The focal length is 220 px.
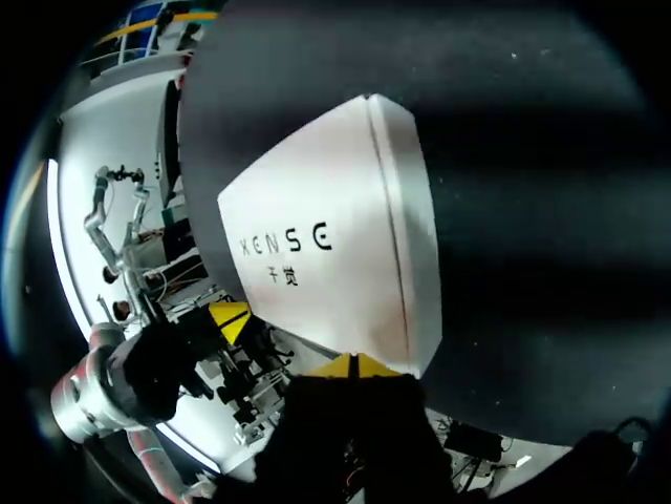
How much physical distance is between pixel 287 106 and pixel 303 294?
0.156 m

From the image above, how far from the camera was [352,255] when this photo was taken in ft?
0.340

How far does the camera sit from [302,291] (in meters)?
0.145

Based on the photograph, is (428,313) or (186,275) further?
(186,275)

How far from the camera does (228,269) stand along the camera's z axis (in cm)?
38.8

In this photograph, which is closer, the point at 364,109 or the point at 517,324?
the point at 364,109

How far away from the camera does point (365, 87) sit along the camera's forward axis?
10.1 cm

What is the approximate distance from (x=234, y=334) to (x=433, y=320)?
0.187m

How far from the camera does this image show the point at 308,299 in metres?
0.144

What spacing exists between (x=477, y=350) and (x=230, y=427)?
4.500 meters

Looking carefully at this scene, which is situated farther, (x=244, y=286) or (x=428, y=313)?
(x=244, y=286)

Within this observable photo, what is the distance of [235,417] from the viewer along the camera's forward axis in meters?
2.627

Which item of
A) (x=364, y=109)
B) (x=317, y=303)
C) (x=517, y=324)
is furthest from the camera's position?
(x=317, y=303)

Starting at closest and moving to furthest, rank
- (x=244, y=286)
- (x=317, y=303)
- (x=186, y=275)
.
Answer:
(x=317, y=303), (x=244, y=286), (x=186, y=275)

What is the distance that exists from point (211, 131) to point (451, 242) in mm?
385

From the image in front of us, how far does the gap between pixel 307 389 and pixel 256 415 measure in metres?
4.350

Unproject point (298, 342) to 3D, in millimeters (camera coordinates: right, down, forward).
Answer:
(-568, 795, 2244)

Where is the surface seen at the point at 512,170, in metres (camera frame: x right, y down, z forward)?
(0.076, -0.046, 0.075)

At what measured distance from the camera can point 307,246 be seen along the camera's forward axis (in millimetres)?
122

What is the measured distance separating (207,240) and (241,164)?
31.2cm

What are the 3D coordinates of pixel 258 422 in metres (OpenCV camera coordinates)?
(-1.377, 2.283, 2.482)

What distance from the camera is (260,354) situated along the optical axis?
7.962 ft

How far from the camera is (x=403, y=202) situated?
0.083 meters
